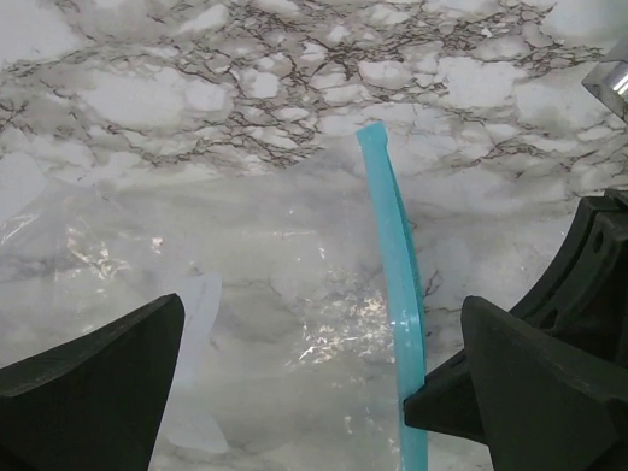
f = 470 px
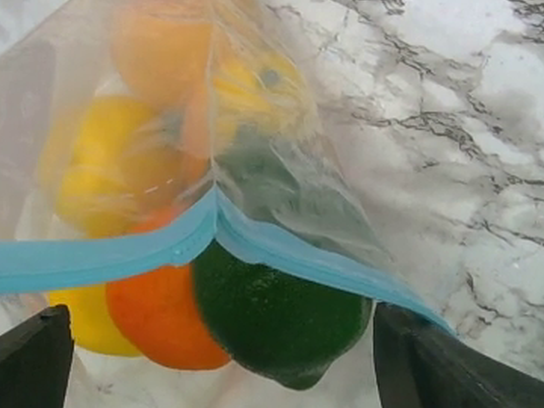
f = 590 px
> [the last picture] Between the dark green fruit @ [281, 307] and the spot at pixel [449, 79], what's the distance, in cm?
approx 17.3 centimetres
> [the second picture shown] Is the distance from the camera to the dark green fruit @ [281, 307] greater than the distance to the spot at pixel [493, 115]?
no
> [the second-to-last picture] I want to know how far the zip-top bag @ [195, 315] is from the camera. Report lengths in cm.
It's 33.5 centimetres away.
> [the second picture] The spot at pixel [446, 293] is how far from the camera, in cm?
30.9 centimetres or so.
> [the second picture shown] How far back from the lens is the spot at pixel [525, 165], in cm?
It's about 29.9 centimetres away.
